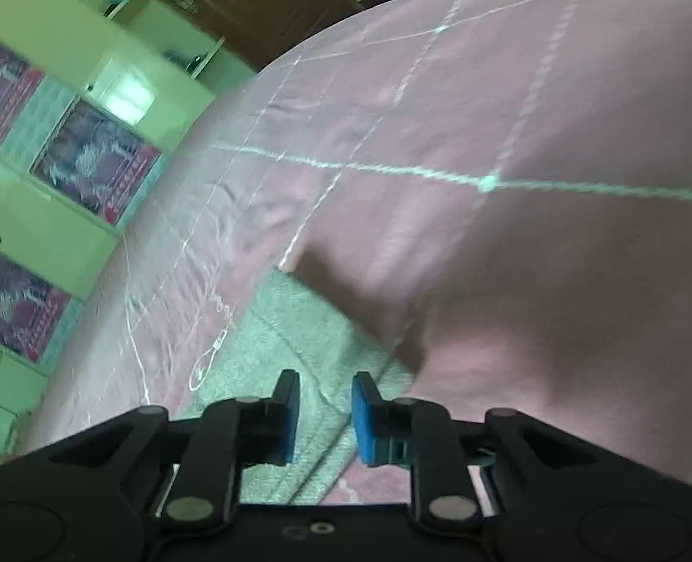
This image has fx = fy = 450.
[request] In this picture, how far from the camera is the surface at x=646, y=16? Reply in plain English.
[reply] The depth of the surface at x=646, y=16 is 0.158 meters.
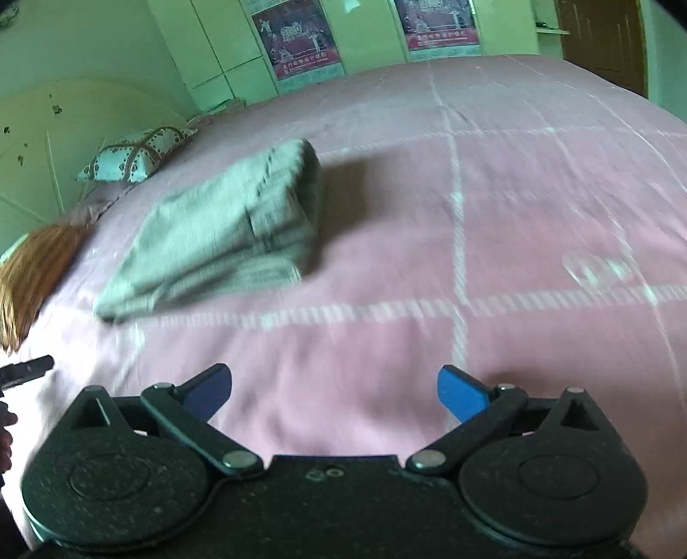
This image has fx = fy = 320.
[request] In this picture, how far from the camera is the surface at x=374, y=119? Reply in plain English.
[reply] The depth of the surface at x=374, y=119 is 0.473 meters.
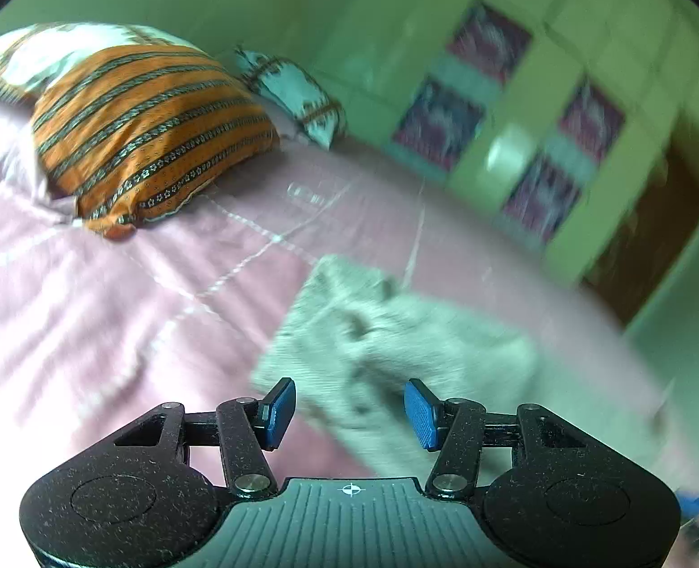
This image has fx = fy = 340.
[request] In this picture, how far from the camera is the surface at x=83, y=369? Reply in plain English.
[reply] The depth of the surface at x=83, y=369 is 0.133 meters.
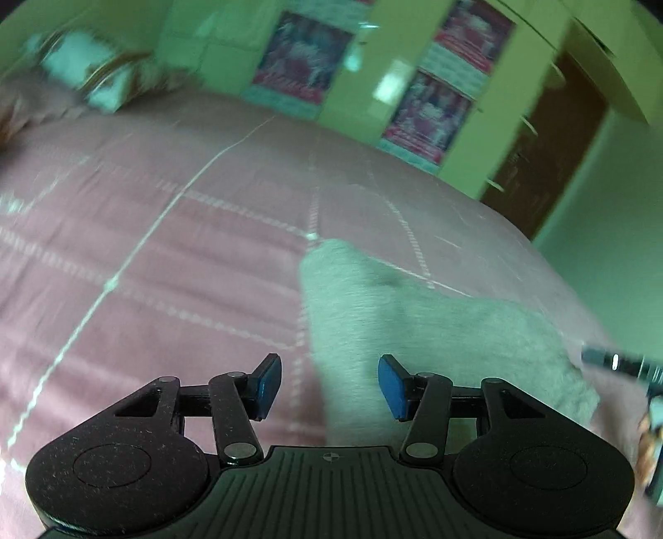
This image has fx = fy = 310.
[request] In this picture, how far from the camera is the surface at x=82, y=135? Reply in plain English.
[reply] The depth of the surface at x=82, y=135 is 0.308 meters.
